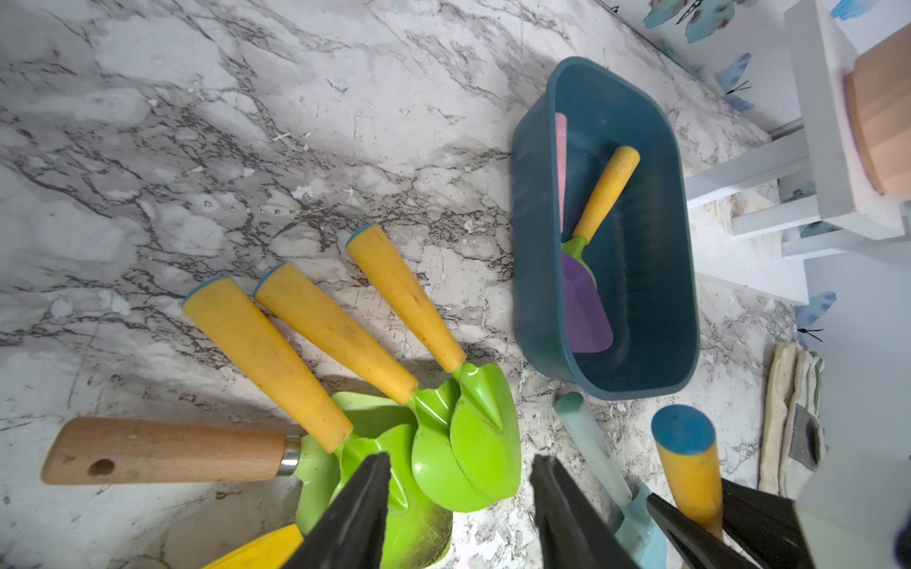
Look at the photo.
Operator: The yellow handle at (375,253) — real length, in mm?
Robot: 100
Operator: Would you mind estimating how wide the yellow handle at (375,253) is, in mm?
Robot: 22
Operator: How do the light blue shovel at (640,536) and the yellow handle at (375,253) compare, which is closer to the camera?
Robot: yellow handle
